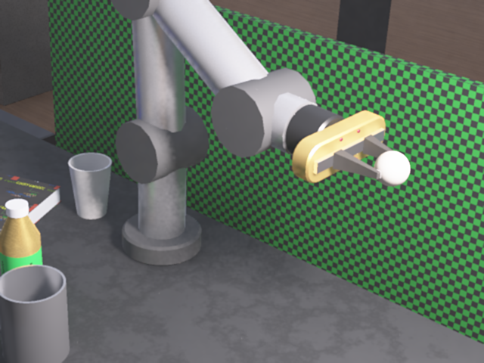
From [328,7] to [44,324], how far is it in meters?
4.011

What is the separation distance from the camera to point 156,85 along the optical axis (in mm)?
1300

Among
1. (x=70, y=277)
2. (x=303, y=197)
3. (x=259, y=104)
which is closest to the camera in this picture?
(x=259, y=104)

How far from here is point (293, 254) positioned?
170.3 cm

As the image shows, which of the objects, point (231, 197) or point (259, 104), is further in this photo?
point (231, 197)

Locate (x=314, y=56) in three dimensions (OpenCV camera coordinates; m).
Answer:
(0.124, -0.212, 1.512)

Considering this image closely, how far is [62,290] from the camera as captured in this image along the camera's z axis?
1.151 m

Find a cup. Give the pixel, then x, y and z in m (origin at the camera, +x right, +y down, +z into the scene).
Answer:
[91,184], at (-0.252, 0.004, 1.490)

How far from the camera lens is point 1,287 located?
117.1 cm

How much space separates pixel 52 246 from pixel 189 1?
0.480 meters

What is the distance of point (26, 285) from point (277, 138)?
0.395 m

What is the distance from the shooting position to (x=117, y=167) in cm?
196.0

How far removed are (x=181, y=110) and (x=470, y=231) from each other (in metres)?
0.501

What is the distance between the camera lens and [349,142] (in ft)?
3.663

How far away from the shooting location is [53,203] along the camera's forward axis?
155.7cm

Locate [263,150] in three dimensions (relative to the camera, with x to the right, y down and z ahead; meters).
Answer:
(0.029, -0.042, 1.182)

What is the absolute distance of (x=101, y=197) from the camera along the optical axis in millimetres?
1515

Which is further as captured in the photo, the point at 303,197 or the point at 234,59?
the point at 303,197
